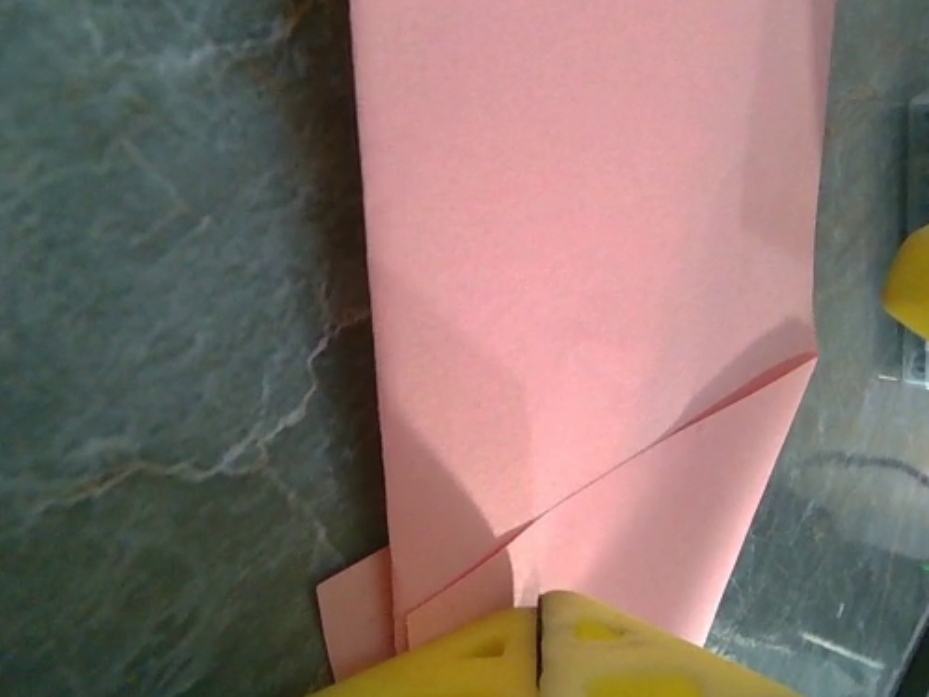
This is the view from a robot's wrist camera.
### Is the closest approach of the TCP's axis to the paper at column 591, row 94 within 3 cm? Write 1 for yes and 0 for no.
0

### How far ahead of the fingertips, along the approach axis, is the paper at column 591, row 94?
Around 2.7 cm

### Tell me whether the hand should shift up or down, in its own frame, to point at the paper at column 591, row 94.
Up

